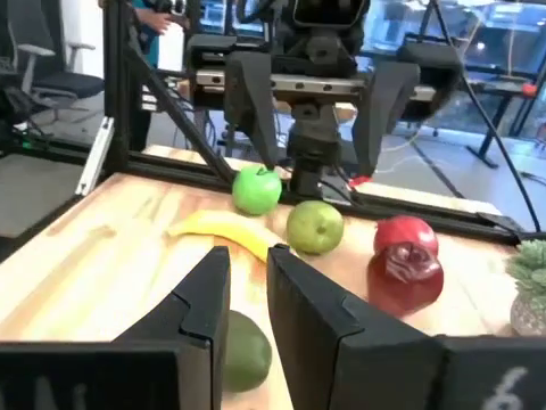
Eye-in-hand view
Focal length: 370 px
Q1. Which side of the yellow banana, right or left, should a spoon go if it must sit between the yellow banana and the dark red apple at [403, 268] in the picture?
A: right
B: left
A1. A: right

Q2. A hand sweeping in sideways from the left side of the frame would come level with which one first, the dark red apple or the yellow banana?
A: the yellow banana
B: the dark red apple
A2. A: the yellow banana

